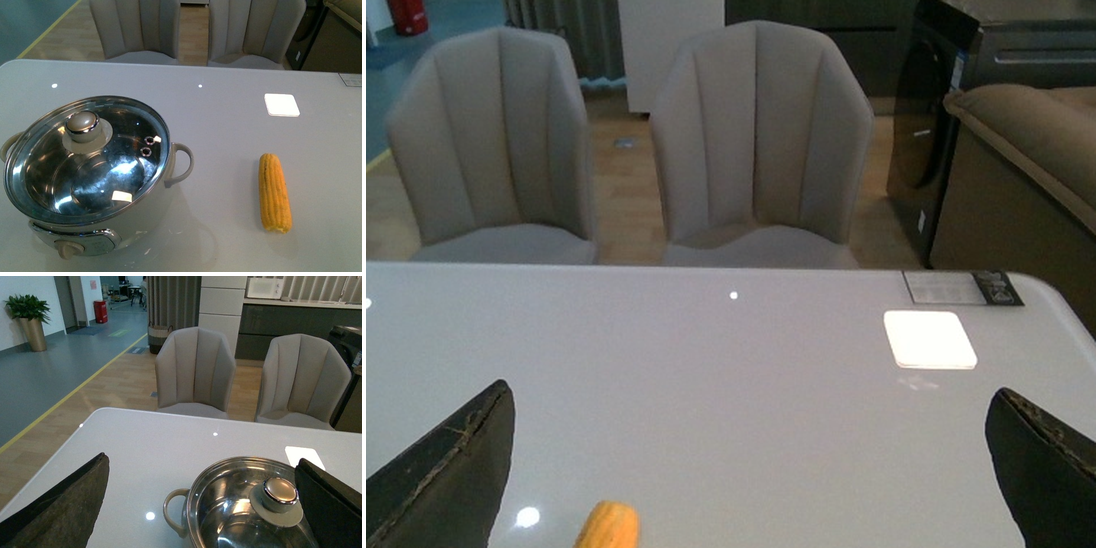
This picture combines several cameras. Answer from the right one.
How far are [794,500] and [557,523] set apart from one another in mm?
196

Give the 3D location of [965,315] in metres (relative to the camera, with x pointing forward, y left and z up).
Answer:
(0.710, -0.284, -0.050)

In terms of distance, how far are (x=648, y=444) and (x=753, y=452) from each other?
9.8 centimetres

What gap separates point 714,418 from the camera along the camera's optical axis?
22.20 inches

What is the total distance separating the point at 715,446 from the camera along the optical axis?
533mm

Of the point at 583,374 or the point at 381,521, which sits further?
the point at 583,374

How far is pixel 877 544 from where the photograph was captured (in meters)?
0.45

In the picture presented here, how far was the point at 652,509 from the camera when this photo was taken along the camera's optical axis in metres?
0.47

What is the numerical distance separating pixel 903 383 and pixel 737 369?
0.17 metres

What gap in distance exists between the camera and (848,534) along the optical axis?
0.46 meters

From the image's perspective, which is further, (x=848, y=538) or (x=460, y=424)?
(x=848, y=538)

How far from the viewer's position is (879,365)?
635 mm

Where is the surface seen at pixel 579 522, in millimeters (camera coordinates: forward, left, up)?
(452, 122, -200)

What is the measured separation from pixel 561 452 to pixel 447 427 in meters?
0.47

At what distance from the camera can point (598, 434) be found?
1.774 feet

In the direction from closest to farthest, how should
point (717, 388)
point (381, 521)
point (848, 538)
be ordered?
point (381, 521) → point (848, 538) → point (717, 388)

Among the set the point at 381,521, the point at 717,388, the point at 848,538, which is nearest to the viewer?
the point at 381,521

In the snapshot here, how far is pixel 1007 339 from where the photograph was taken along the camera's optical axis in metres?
0.67

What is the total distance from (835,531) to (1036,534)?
41.2 cm

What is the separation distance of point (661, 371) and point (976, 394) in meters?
0.33

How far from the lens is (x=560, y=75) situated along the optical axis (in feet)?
3.76

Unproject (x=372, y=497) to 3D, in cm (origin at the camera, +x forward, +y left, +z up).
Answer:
(6.8, 4.4, -2.8)
